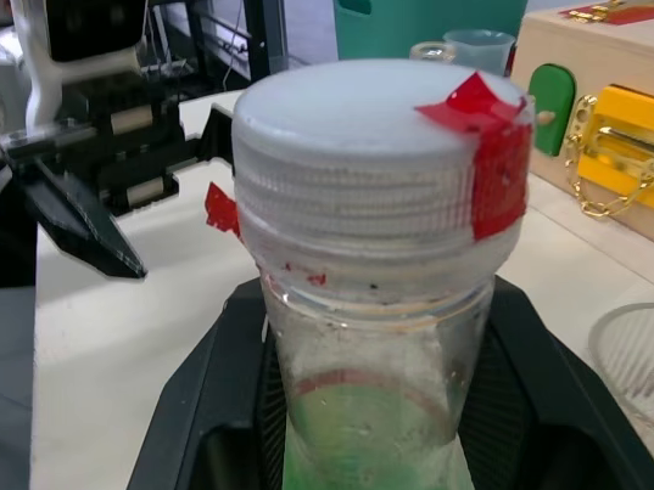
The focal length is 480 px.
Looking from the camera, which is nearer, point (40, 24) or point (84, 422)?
point (40, 24)

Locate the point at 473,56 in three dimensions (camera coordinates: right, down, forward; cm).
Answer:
(14.7, -19.0, 48.3)

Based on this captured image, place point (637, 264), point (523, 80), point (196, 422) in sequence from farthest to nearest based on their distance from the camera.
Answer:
point (523, 80) → point (637, 264) → point (196, 422)

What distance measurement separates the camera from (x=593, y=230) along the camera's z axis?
0.383 metres

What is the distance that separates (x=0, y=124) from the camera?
24.2cm

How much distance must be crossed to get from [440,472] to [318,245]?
4.8cm

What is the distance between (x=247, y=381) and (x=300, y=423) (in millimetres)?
18

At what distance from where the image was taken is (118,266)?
161 millimetres

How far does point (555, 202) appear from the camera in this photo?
16.33 inches

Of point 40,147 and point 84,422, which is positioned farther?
point 84,422

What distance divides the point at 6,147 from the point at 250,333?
16.8cm

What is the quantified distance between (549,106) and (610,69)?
5.8 cm

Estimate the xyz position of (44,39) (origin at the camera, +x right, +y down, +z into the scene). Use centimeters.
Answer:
(-10.9, -7.9, 17.9)

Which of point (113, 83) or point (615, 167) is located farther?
point (615, 167)

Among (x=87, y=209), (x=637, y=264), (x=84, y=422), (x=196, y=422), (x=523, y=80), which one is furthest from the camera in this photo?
(x=523, y=80)

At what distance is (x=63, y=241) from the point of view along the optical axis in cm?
17.0

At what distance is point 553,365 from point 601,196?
0.379 metres

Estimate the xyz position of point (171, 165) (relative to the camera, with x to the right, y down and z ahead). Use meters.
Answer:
(-0.076, -0.038, 0.230)

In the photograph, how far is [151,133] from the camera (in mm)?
214

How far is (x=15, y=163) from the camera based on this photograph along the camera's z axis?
0.179 metres

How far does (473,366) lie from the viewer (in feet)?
0.227

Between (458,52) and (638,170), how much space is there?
21.9cm

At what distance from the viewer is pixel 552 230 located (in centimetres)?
38.8
